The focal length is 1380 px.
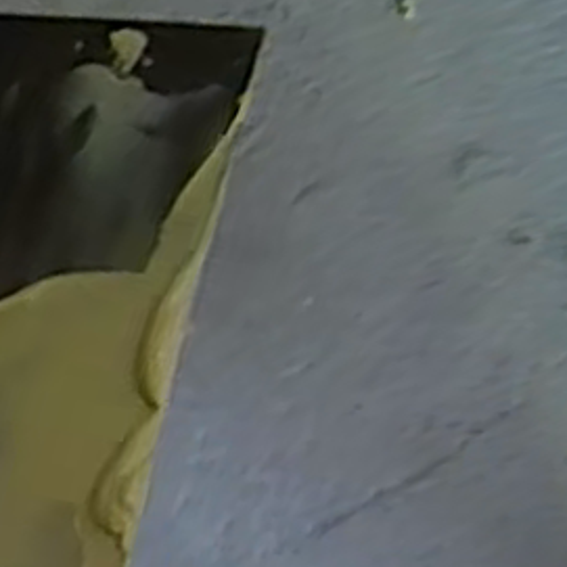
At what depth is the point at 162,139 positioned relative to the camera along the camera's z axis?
326mm

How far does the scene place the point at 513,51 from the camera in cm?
53.6

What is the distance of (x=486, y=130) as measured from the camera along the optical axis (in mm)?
539

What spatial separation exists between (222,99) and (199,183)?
22mm

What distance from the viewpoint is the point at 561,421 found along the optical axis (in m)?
0.547

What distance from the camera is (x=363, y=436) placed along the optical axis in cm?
54.6

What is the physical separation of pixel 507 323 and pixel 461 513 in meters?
0.079

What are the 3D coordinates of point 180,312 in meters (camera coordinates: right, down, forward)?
(-0.022, 0.007, 0.304)

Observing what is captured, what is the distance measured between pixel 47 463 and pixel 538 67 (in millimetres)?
307

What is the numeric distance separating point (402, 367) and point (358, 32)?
0.131 meters

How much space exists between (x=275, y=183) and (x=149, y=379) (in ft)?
0.809

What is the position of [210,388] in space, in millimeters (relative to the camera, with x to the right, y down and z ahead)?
(-29, 41, 542)

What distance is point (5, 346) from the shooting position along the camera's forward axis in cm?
31.3

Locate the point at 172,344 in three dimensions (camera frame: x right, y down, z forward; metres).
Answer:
(-0.024, 0.013, 0.301)

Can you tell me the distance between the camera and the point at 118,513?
0.285m

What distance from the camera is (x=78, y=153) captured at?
0.331 metres

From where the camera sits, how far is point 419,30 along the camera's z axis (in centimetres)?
53.4

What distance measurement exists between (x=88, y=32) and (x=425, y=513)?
0.908ft
